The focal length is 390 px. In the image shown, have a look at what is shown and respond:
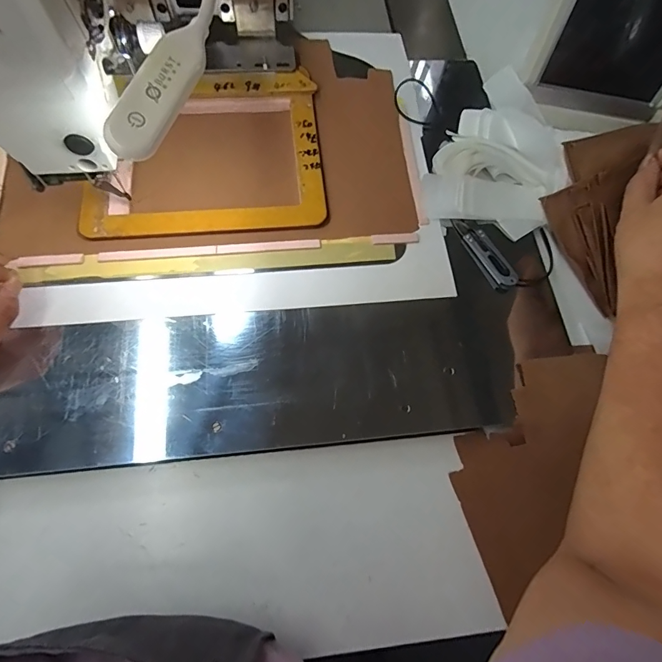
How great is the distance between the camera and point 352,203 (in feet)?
1.34

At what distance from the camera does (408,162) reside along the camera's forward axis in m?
0.43

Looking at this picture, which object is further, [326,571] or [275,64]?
[275,64]

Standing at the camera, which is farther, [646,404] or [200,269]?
[200,269]

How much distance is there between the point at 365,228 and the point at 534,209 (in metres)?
0.18

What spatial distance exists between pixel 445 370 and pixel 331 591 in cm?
20.4

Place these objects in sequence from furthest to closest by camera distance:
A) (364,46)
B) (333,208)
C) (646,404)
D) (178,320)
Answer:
(364,46), (333,208), (178,320), (646,404)

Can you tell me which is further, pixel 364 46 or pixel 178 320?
pixel 364 46

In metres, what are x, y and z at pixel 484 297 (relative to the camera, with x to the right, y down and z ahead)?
(0.151, -0.033, 0.387)

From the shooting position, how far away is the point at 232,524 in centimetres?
32.3

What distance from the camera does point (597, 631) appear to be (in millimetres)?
200

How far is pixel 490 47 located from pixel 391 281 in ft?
1.40

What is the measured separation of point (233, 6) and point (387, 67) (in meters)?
0.19

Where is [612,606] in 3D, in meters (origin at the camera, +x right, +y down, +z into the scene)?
(0.165, 0.162, 0.230)

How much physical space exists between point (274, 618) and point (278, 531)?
2.32 inches

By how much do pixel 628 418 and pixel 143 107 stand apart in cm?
36.9

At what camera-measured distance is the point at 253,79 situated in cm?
44.4

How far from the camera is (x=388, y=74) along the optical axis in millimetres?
481

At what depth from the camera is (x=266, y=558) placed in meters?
0.32

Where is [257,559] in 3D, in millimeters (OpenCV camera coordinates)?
(-59, 183, 315)

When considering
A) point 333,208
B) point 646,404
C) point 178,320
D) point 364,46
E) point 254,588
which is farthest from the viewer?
point 364,46

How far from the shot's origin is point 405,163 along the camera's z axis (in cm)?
43.2

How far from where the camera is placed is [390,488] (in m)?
0.34
